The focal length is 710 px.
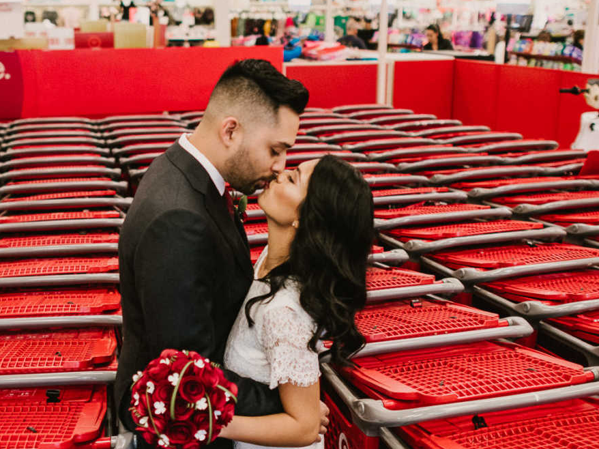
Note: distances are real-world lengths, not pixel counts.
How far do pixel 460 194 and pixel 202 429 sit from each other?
2543 millimetres

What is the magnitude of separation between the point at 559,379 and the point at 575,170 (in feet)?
9.41

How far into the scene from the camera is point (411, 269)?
3126mm

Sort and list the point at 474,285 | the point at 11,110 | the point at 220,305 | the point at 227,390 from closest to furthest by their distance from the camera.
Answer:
the point at 227,390 < the point at 220,305 < the point at 474,285 < the point at 11,110

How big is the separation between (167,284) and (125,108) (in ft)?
19.3

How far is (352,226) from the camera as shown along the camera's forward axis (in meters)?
1.77

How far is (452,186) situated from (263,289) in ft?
8.59

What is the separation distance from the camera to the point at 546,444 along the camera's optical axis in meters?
1.92

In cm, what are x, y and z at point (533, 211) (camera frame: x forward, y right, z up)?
(356, 113, 6)

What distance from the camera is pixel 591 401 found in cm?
222

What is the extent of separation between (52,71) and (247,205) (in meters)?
4.09

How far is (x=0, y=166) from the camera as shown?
4.18 meters

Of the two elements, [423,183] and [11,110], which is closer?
[423,183]

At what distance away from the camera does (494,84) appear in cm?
961

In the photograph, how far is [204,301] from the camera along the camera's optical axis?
5.33ft

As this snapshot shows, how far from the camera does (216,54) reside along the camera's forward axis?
7.38 metres

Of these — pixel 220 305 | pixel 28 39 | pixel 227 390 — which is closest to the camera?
pixel 227 390

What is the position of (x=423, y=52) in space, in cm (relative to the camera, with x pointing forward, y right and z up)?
(1334, 227, 318)

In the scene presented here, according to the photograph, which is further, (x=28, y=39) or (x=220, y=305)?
(x=28, y=39)

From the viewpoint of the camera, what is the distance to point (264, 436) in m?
1.71

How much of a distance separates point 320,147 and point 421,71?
623 cm

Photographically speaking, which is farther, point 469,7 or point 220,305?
point 469,7

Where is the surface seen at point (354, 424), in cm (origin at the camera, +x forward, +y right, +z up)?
(213, 16, -59)
